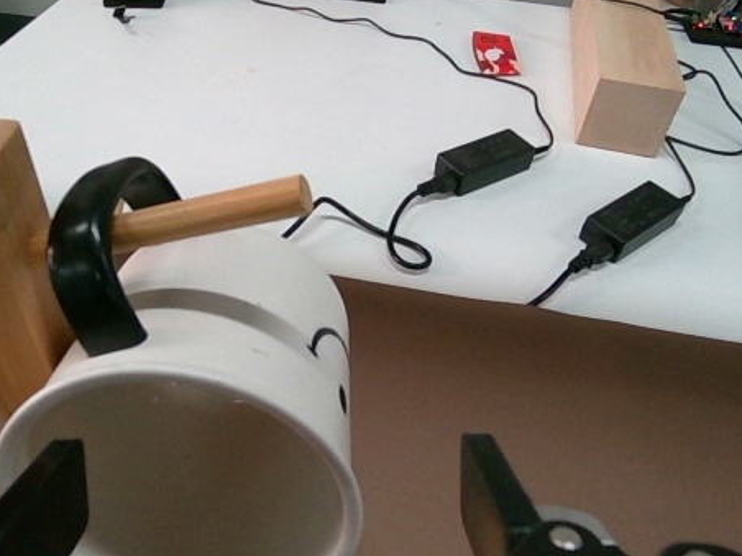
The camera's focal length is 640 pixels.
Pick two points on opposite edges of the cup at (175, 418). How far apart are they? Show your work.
Real span ≈ 8.9 cm
Edge pixels: (0, 433), (347, 405)
Span in pixels = √((347 - 0)² + (433 - 405)²) = 348 px
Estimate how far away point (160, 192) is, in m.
0.19
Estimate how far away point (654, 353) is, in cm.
52.4
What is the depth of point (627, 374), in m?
0.51
